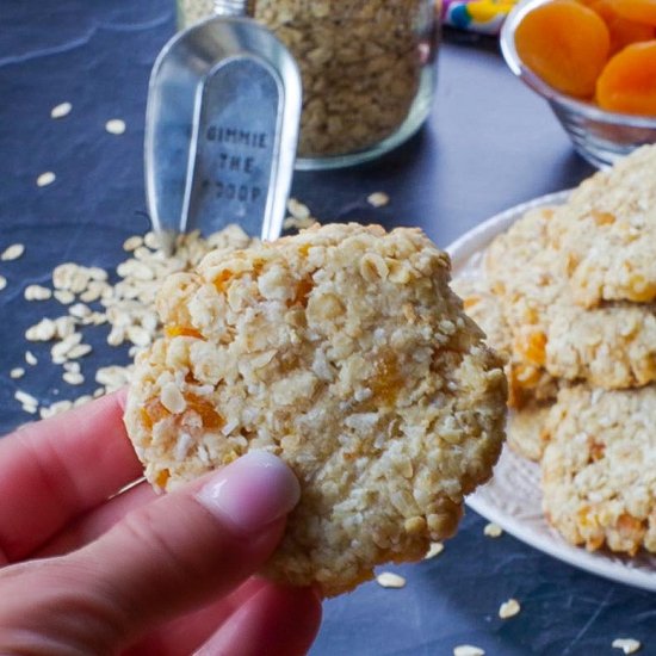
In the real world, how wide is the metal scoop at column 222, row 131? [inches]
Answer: Approx. 1.8 in
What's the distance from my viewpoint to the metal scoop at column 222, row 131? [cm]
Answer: Approx. 53.9 cm
